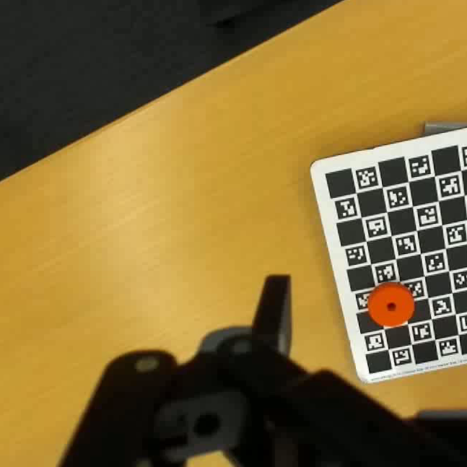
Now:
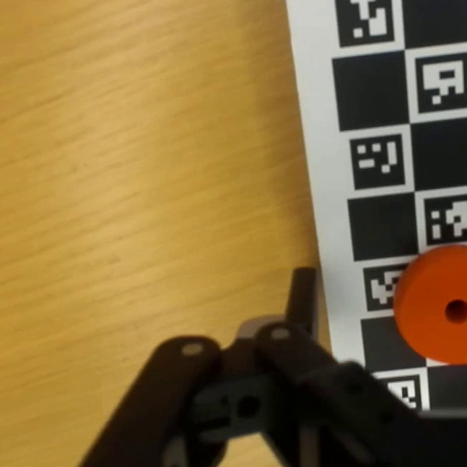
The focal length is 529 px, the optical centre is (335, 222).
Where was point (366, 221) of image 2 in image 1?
[359, 275]
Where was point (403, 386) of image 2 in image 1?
[380, 336]
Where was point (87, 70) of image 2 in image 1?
[246, 227]
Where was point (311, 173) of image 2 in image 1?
[336, 260]
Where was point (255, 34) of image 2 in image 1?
[309, 208]
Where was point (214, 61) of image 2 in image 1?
[295, 220]
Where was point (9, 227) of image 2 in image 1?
[217, 289]
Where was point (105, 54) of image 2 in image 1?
[253, 221]
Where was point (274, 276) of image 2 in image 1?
[324, 297]
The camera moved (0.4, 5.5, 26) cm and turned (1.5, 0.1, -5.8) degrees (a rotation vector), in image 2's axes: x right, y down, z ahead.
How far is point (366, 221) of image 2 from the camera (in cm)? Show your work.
Match in image 1: (359, 275)
Lens distortion: small
Corrected for the turn = (359, 275) rotated by (-1.5, -0.1, 5.8) degrees = (352, 291)
Shift in y = 291 - 221 = 70 px
Pixels from centre = 291 - 222 = 69 px
Depth = (focal length * move down - pixels from centre * move ahead) / shift = (529 * 5.5 - 69 * 26) / 70 = (2909.5 - 1794) / 70 = 1115.5 / 70 = 15.9 cm
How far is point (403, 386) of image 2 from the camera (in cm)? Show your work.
Match in image 1: (380, 336)
Lens distortion: small
Corrected for the turn = (380, 336) rotated by (-1.5, -0.1, 5.8) degrees = (367, 354)
Shift in x = 367 - 403 = -36 px
Pixels from centre = 367 - 335 = 32 px
Depth = (focal length * move right - pixels from centre * move ahead) / shift = (529 * 0.4 - 32 * 26) / (-36) = (211.6 - 832) / (-36) = -620.4 / (-36) = 17.2 cm
